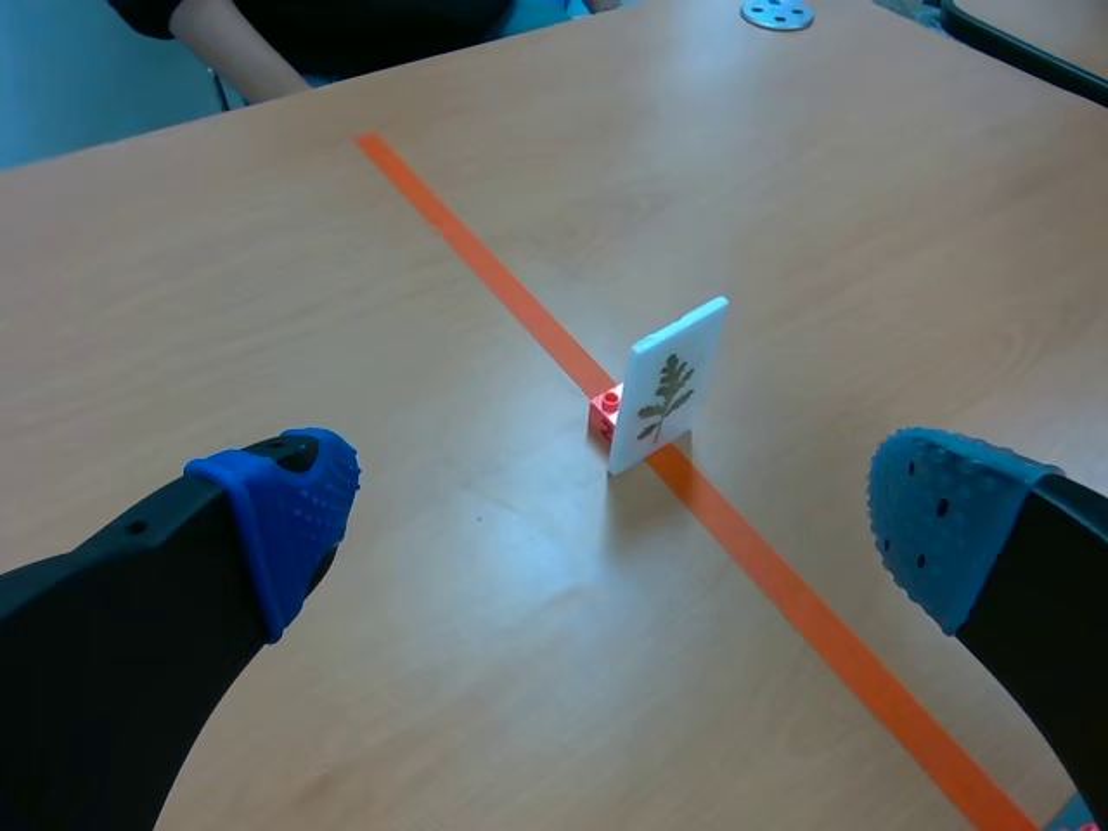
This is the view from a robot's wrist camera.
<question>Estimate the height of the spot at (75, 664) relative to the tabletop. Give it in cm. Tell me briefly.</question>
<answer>Its height is 23 cm.</answer>
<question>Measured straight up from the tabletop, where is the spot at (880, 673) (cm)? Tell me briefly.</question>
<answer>It's 0 cm up.</answer>
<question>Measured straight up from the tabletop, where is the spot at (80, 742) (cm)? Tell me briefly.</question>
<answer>It's 23 cm up.</answer>
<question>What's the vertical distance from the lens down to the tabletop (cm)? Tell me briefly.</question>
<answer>It's 30 cm up.</answer>
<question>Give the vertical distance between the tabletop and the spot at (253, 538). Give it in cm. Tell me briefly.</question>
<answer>It's 22 cm up.</answer>
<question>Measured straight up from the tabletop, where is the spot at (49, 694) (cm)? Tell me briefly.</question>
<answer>Its height is 23 cm.</answer>
